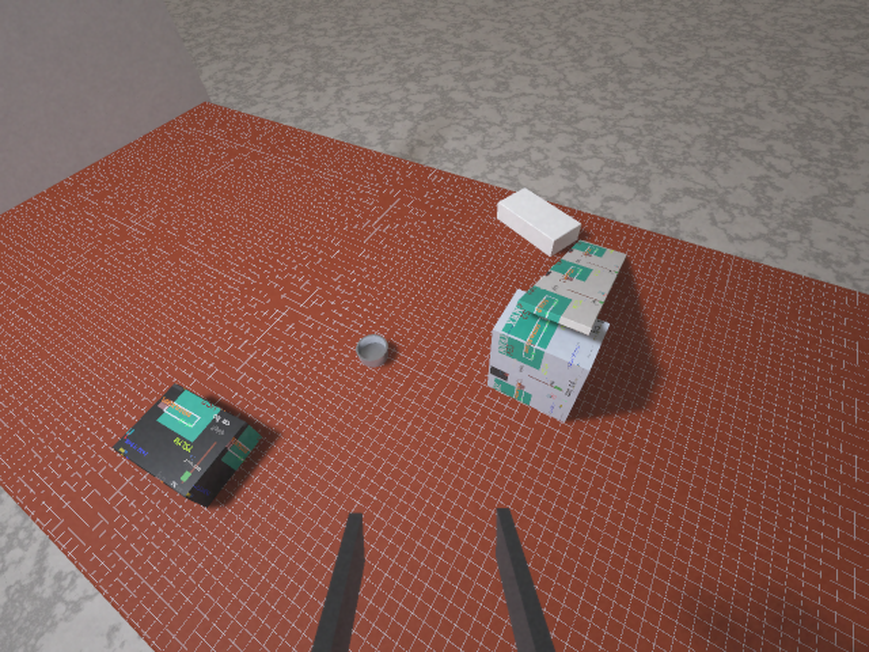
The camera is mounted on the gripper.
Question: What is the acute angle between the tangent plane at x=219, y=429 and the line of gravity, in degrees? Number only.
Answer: 90

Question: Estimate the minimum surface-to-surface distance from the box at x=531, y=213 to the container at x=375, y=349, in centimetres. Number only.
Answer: 21.3

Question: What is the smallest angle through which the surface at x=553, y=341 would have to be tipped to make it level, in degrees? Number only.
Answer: 0

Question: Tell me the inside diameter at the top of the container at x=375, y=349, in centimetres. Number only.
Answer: 2.7

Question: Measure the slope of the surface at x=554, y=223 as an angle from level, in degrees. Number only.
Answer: 0

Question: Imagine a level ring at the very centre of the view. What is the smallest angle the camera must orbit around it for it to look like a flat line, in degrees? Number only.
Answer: 53

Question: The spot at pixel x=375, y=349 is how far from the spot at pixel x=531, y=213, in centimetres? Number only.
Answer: 24.2

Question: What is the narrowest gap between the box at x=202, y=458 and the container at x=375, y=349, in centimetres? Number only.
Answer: 10.7

